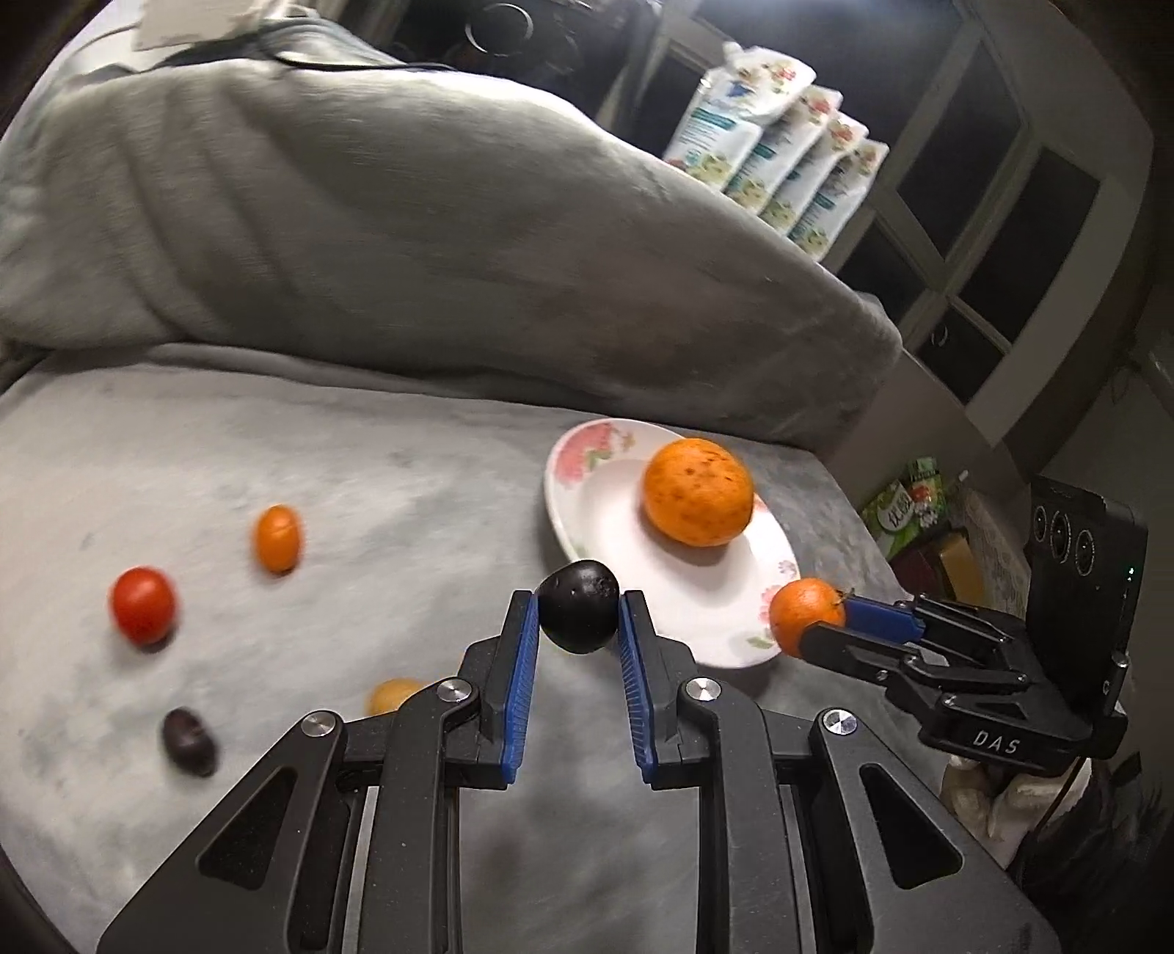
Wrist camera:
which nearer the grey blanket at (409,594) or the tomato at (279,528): The tomato
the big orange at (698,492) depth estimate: 25 cm
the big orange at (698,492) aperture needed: 7 cm
